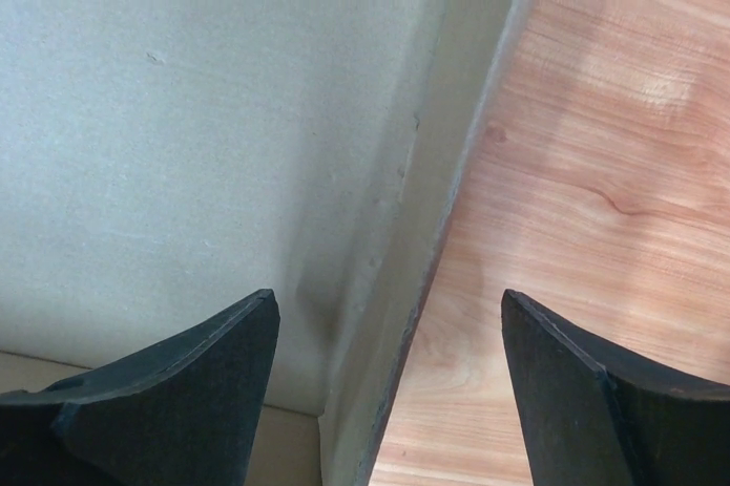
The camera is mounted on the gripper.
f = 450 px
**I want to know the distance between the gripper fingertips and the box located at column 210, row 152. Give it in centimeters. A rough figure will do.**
7 cm.

